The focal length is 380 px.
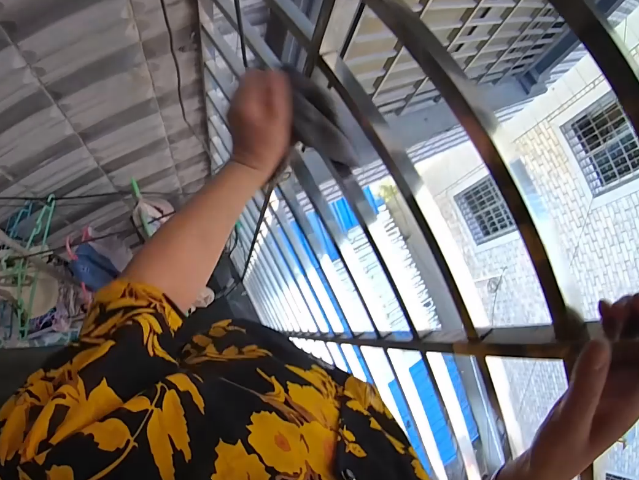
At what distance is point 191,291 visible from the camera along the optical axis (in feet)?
1.224

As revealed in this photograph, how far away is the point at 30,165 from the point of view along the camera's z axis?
27.96 inches

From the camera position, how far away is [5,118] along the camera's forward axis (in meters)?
0.538

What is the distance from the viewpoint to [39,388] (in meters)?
0.139

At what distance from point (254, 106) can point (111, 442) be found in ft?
1.092

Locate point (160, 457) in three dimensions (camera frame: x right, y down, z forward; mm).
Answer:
(-70, 102, 144)

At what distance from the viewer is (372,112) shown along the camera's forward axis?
1.155ft

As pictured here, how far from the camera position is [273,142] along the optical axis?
39.3 cm

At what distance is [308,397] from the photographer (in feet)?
0.886

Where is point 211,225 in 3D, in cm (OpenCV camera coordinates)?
(-11.0, -1.5, 37.8)

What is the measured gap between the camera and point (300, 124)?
0.409 meters

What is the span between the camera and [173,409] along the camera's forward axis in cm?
17.0

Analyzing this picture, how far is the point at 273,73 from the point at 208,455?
34.9 cm

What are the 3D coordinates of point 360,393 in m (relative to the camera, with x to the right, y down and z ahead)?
(0.053, 0.170, 0.404)
